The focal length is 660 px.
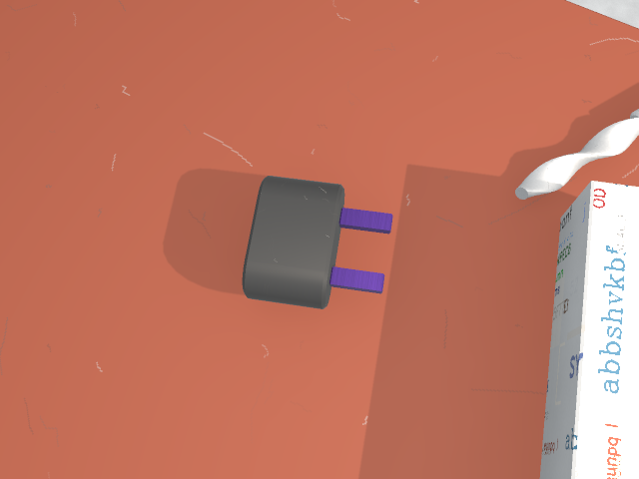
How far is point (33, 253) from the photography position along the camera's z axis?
0.253m

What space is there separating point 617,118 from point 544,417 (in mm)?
117

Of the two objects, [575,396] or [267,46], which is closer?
[575,396]

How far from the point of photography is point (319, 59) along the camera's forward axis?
0.884 ft

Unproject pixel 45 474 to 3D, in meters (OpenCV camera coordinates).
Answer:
(-0.095, 0.081, 0.228)

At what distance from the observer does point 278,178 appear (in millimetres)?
235

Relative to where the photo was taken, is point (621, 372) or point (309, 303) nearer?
point (621, 372)

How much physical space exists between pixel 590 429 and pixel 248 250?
118 mm

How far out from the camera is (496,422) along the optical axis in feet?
0.729

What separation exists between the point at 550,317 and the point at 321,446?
0.091 m

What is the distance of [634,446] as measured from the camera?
0.183 metres

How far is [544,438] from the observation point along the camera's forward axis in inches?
8.54

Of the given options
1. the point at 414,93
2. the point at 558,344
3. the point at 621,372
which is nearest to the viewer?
the point at 621,372

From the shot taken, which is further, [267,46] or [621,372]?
[267,46]

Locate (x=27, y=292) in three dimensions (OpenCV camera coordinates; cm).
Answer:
(-11.0, 2.0, 24.9)

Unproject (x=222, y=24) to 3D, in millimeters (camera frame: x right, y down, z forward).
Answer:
(-41, -91, 278)

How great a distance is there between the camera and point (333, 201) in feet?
0.742

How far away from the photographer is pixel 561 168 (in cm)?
23.9

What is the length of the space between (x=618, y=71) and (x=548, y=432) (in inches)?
5.60

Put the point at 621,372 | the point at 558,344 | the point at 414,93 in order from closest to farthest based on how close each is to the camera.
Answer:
the point at 621,372, the point at 558,344, the point at 414,93

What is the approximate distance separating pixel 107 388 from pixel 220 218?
2.91 inches

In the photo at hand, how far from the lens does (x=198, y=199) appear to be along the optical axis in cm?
25.5

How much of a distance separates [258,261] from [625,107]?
15.3 centimetres
